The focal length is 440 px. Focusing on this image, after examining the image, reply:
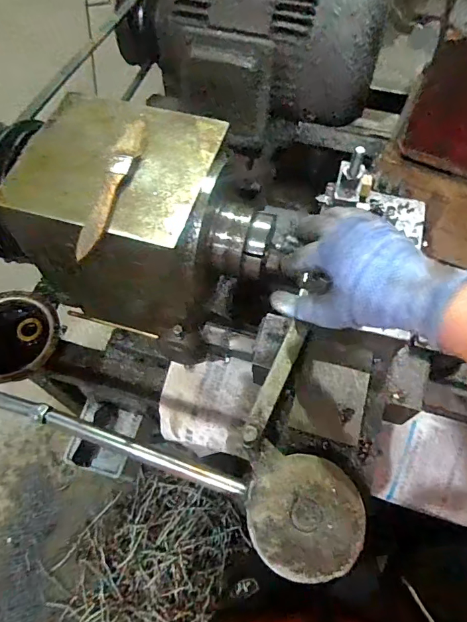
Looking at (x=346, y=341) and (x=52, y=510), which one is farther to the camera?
(x=52, y=510)

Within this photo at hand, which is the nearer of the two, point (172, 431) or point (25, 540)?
point (172, 431)

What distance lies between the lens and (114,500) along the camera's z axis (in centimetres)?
121.8

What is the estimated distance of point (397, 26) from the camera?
40.04 inches

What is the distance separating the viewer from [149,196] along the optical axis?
382 millimetres

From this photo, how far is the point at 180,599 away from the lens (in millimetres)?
1060

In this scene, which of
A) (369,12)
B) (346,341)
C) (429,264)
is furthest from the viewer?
(369,12)

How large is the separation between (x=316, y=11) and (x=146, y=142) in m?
0.319

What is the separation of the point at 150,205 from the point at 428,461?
1.467 feet

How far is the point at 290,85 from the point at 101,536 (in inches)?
45.67

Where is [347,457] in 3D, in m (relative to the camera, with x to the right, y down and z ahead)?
(0.109, 0.141, 0.422)

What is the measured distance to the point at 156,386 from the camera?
62.7cm

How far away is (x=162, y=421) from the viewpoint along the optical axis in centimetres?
62.9

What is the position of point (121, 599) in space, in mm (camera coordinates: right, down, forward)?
(-276, 714, 1085)

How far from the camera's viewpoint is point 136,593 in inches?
42.38

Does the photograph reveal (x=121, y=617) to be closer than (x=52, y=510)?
Yes

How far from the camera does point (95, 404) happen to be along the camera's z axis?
25.25 inches

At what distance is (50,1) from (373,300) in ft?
7.243

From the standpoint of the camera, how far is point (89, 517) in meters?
1.211

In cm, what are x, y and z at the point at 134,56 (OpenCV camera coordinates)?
(-15.6, -40.0, 68.9)

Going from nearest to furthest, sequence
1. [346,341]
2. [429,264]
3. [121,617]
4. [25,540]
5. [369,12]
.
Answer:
[429,264], [346,341], [369,12], [121,617], [25,540]

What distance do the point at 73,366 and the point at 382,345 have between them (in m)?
0.440

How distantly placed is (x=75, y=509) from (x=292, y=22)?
4.025 ft
